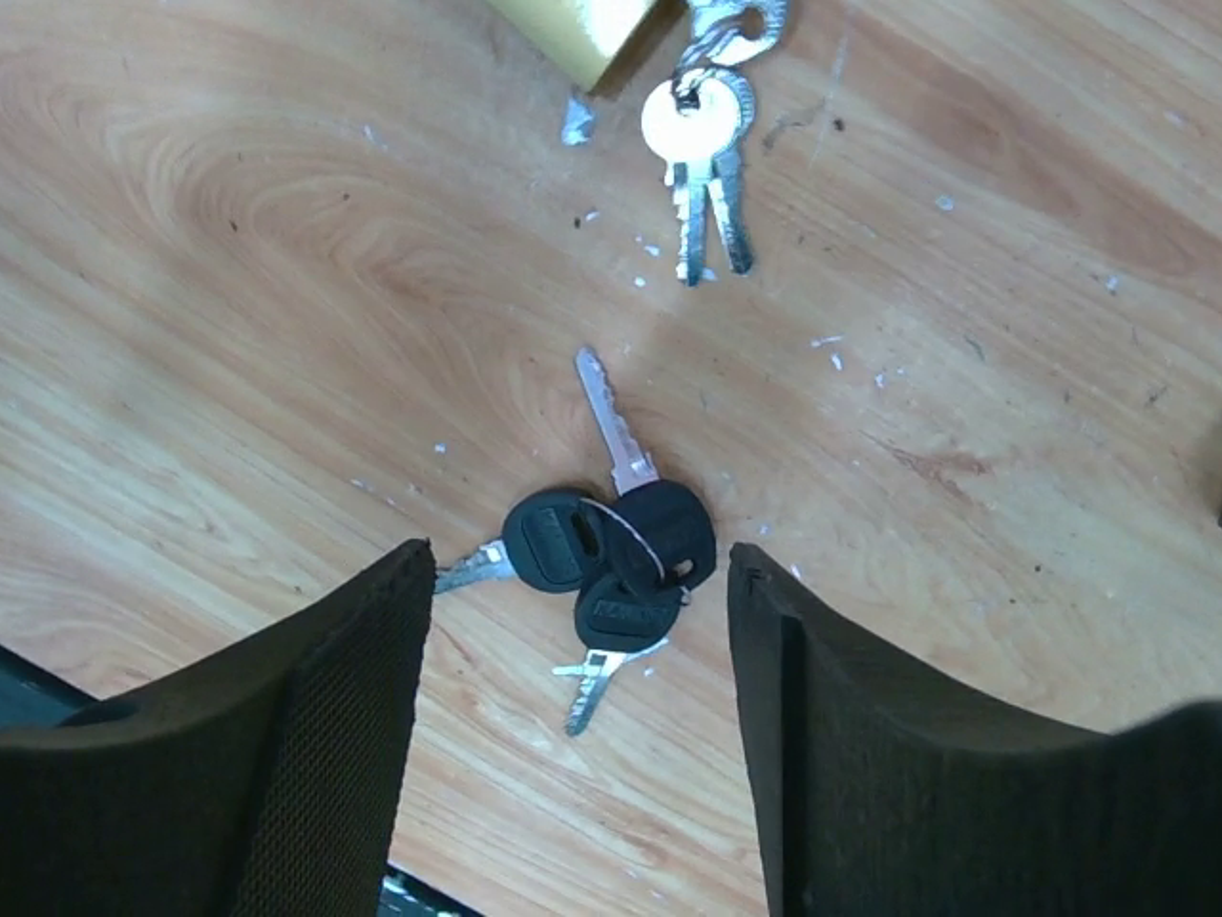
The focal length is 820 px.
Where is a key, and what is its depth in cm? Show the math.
Location: (631, 463)
Edges: (582, 351), (639, 486)
Size in pixels = sqrt((639 - 582)**2 + (486 - 351)**2) = 147 px
Real size ~ 3.6 cm
Distance = focal length * real size / size in pixels = 820 * 3.6 / 147 = 20.1 cm
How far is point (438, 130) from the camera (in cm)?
18.3
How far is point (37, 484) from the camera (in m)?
0.233
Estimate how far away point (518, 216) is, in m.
0.187
